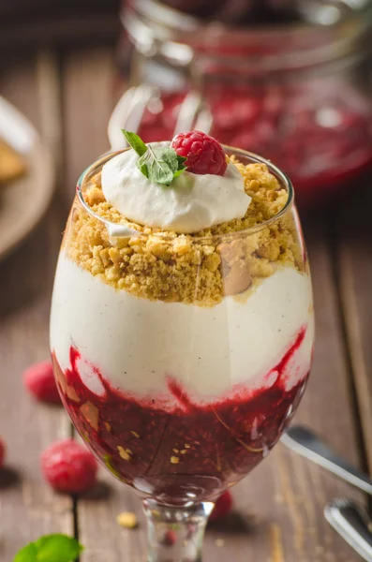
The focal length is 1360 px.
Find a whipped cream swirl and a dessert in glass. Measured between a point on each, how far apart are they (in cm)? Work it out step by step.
Whipped cream swirl: at (176, 199), depth ~ 40.0 cm
Dessert in glass: at (182, 323), depth ~ 39.5 cm
Offset across the image ~ 3.7 cm
Depth offset = 40.0 - 39.5 = 0.5 cm
Total distance = sqrt(offset across the image**2 + depth offset**2) = sqrt(3.7**2 + 0.5**2) = 3.7 cm
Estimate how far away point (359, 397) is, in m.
0.581
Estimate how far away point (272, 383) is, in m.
0.417
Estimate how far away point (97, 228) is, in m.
0.403
